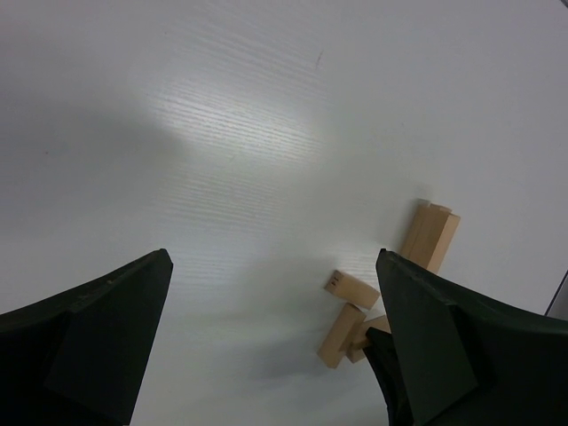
Could you tell me whether the block at (343, 286) would fit into a gap 0.05 m wide? (yes/no) Answer: Yes.
If I'm looking through this camera, how far away is the block at (343, 286) in m? Answer: 0.383 m, roughly.
